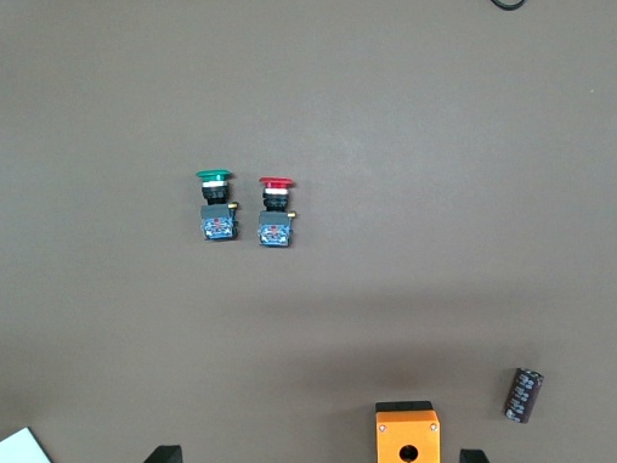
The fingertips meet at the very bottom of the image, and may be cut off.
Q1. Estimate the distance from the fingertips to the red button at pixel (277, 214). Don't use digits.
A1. Four hundred nine millimetres

